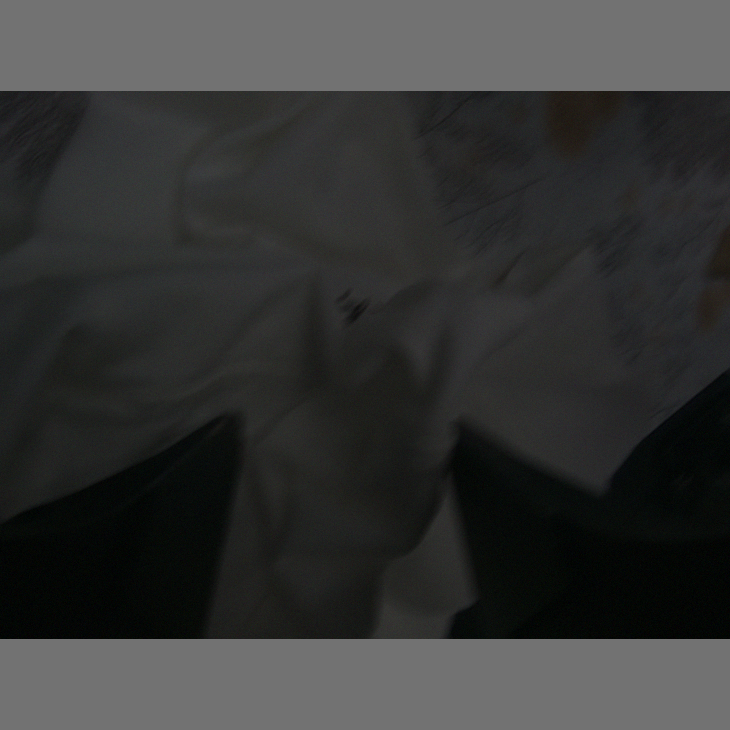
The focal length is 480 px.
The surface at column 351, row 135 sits 17.8 cm from the camera.
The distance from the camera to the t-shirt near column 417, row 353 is 11.5 cm.
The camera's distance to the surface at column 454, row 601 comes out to 16.8 cm.
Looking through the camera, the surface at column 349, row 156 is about 18.1 cm away.
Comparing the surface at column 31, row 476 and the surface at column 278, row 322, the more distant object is the surface at column 278, row 322.
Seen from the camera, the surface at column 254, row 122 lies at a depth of 16.5 cm.
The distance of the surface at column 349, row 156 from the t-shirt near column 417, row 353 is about 10.2 cm.
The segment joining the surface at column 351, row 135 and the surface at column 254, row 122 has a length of 3.6 cm.
